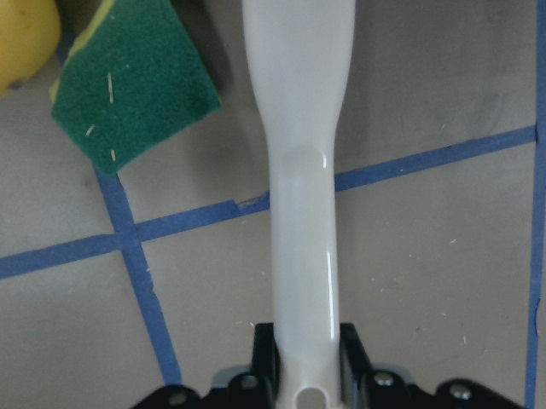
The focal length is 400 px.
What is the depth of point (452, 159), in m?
0.226
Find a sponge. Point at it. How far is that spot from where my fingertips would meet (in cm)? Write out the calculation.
Where the fingertips would meet: pixel (304, 348), depth ≈ 16.0 cm
Sponge: pixel (128, 84), depth ≈ 16.3 cm
Ahead = object depth − fingertip depth = 16.3 − 16.0 = 0.3 cm
Right of the fingertips ≈ -7.2 cm
Down from the fingertips ≈ -10.8 cm
Total distance = √(ahead² + right² + down²) = √(0.3² + (-7.2)² + (-10.8)²) = 13.0 cm
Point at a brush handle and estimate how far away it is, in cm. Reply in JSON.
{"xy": [298, 170], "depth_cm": 13.5}
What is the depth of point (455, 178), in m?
0.230
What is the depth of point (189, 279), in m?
0.207
